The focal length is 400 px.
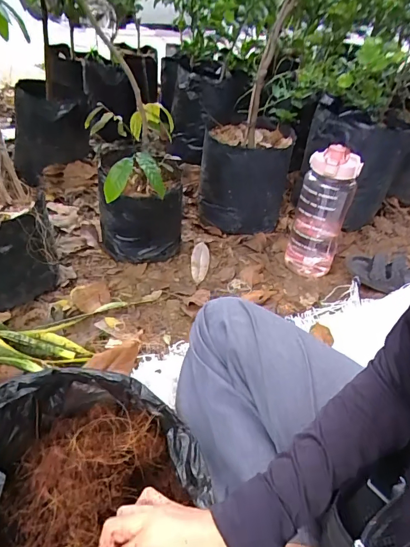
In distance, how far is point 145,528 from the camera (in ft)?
1.171

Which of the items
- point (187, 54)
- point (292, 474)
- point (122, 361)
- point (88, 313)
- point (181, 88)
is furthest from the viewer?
point (187, 54)

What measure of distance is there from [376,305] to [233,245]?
37.3cm

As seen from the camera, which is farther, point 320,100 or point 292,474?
point 320,100

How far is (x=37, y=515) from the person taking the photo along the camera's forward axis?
0.423 m

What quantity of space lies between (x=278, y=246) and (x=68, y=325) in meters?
0.576

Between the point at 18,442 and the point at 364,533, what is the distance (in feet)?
1.347

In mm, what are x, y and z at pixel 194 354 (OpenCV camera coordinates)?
(-16, 120, 591)

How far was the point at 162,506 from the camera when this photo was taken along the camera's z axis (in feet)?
1.268

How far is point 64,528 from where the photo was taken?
16.27 inches

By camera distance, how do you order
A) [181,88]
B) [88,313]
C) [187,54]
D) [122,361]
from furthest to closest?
[187,54], [181,88], [88,313], [122,361]

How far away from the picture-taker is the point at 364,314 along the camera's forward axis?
33.06 inches

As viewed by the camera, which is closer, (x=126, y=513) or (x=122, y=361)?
(x=126, y=513)

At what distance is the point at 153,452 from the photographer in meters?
0.489

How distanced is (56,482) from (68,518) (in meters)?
0.039

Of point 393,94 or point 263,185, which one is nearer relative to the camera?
point 263,185

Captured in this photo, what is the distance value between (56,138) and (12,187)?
523 millimetres

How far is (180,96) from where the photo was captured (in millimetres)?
1346

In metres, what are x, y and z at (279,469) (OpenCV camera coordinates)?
(0.070, 0.185, 0.377)

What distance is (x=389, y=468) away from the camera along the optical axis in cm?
38.8

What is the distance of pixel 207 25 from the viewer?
1.878 meters

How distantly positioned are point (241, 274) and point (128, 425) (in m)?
0.533

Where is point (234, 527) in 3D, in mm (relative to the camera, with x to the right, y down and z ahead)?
(26, 224, 353)
